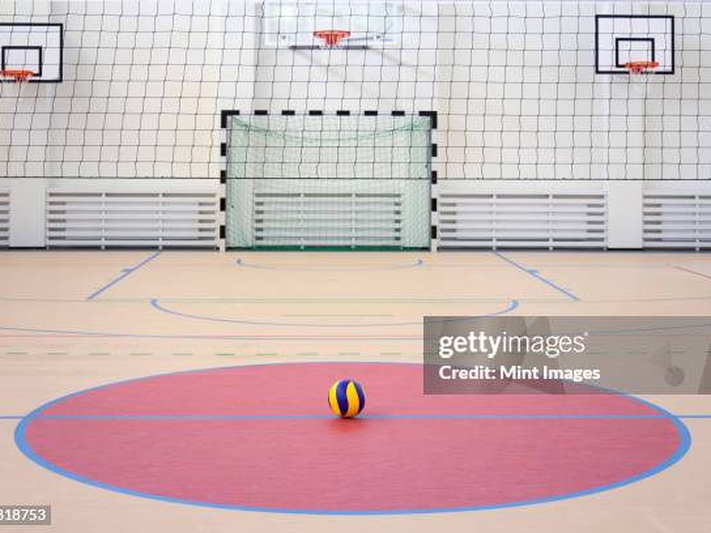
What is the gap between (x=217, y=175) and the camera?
14017 mm

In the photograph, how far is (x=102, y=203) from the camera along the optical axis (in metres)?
14.0

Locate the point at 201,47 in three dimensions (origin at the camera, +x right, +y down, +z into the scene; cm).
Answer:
(-195, -277, 1388)

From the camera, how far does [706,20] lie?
47.2ft

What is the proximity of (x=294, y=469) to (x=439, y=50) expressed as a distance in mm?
11544

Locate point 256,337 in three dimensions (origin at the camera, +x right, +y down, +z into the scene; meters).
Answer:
(-0.54, 0.39, 6.00)

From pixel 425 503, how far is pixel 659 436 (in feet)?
3.69

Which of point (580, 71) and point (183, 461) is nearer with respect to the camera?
point (183, 461)

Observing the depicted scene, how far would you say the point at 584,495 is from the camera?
9.31 ft

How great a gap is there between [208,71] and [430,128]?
2.90m

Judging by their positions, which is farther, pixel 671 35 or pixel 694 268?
pixel 671 35

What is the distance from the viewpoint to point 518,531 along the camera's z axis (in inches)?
100

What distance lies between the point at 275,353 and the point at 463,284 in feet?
13.5

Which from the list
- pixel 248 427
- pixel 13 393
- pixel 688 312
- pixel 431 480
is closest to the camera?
pixel 431 480

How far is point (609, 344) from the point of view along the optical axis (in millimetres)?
5751

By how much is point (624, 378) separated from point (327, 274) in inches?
232

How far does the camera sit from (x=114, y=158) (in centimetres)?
1395

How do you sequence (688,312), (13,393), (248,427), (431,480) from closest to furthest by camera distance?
1. (431,480)
2. (248,427)
3. (13,393)
4. (688,312)

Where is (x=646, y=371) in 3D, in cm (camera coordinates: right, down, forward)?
(128, 46, 483)

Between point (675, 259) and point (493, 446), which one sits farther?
point (675, 259)

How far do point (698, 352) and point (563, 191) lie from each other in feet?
29.3

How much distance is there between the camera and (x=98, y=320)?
670cm

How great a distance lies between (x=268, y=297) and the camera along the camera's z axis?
8216 millimetres
